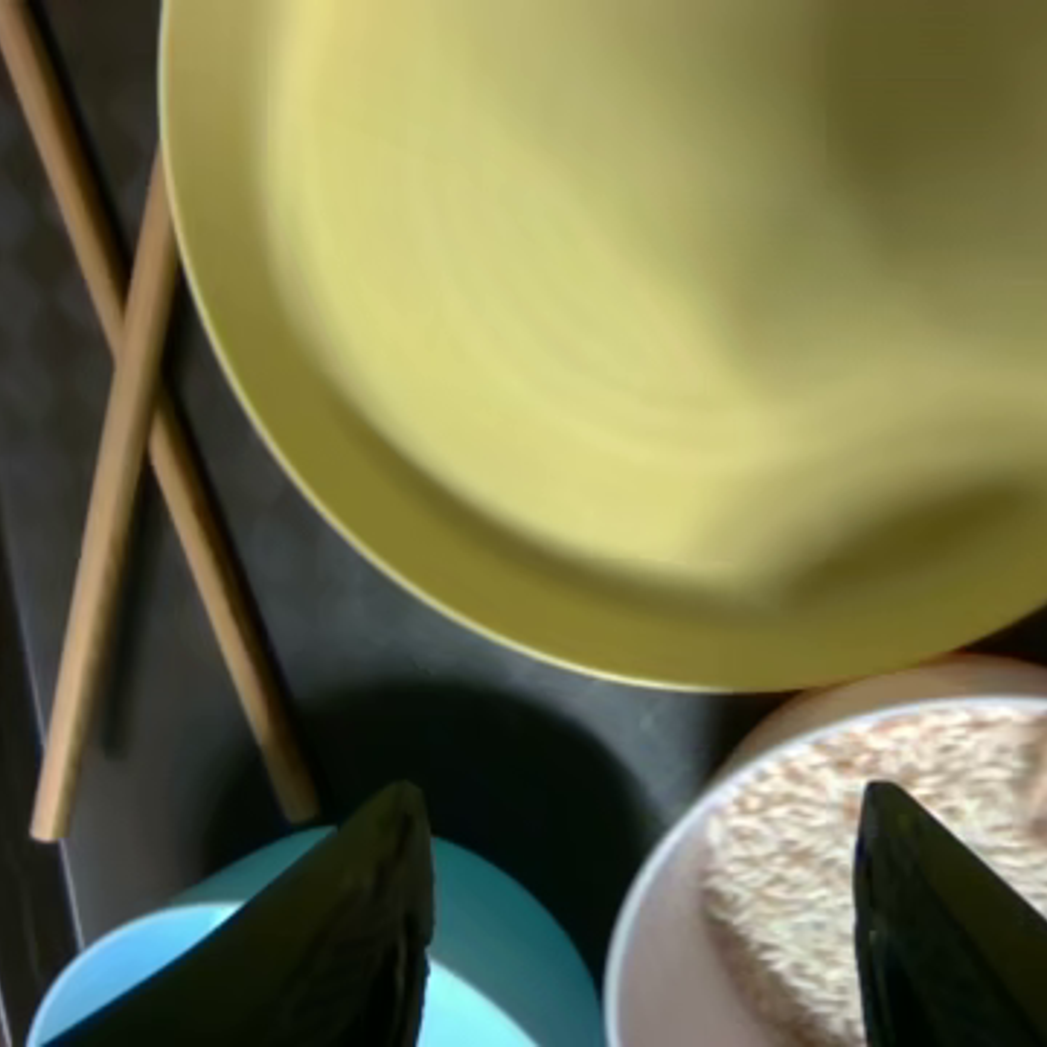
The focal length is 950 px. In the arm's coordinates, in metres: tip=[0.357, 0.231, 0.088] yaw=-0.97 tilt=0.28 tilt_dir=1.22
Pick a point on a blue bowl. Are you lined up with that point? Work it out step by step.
Blue bowl: at (507, 987)
Spot straight below the gripper: (707, 613)
Gap right in the picture ≈ -0.032 m
Gap up in the picture ≈ -0.064 m
Picture right, in the arm's axes = (cos(yaw), sin(yaw)) = (cos(-0.97), sin(-0.97)) = (0.565, -0.825)
Picture up, in the arm's axes = (-sin(yaw), cos(yaw)) = (0.825, 0.565)
Move = gap right · picture right + gap up · picture up = -0.032 · (0.565, -0.825) + (-0.064) · (0.825, 0.565) = (-0.071, -0.010) m
Target = tip + move = (0.357, 0.231) + (-0.071, -0.010) = (0.286, 0.221) m
Distance to move = √((-0.071)² + (-0.010)²) = 0.072 m
Lined up (within 0.02 m)? 0.072 ≥ 0.02, so no
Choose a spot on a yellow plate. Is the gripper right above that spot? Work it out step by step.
Yellow plate: at (760, 309)
Spot straight below the gripper: (707, 613)
Gap right in the picture ≈ 0.008 m
Gap up in the picture ≈ 0.056 m
Picture right, in the arm's axes = (cos(yaw), sin(yaw)) = (cos(-0.97), sin(-0.97)) = (0.565, -0.825)
Picture up, in the arm's axes = (-sin(yaw), cos(yaw)) = (0.825, 0.565)
Move = gap right · picture right + gap up · picture up = 0.008 · (0.565, -0.825) + 0.056 · (0.825, 0.565) = (0.051, 0.025) m
Target = tip + move = (0.357, 0.231) + (0.051, 0.025) = (0.408, 0.256) m
Distance to move = √(0.051² + 0.025²) = 0.057 m
Lined up (within 0.02 m)? 0.057 ≥ 0.02, so no
